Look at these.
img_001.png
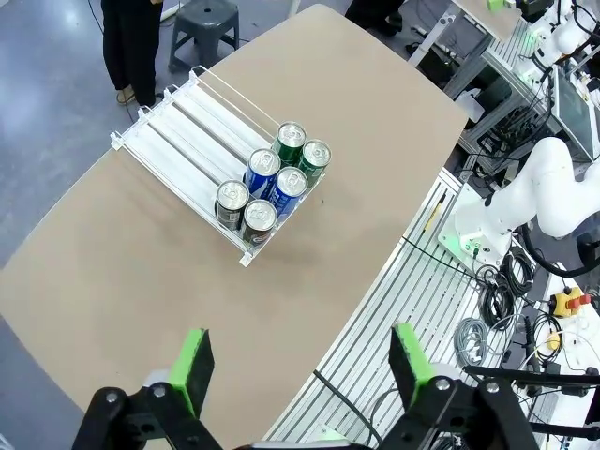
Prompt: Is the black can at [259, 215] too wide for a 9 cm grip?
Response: nope

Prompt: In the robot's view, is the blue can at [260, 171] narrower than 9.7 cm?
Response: yep

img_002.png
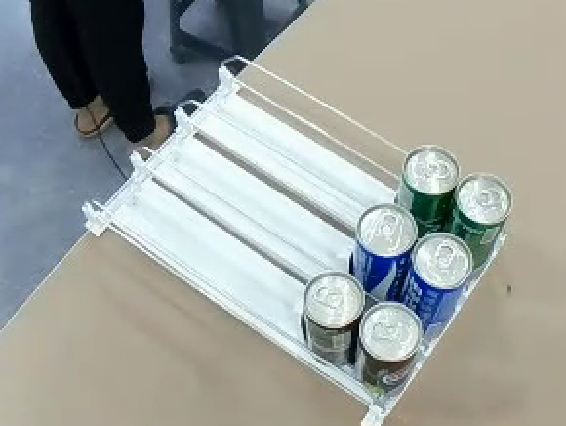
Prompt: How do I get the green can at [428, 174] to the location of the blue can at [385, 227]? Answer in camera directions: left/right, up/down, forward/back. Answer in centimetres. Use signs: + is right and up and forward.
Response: (-3.8, -4.8, -2.4)

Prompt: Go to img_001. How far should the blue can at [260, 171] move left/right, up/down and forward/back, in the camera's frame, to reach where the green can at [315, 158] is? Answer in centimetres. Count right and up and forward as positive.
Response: (8.7, 2.6, 3.1)

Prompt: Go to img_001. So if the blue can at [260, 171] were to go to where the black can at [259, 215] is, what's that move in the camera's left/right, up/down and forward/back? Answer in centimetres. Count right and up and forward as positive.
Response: (-0.2, -7.0, -0.4)

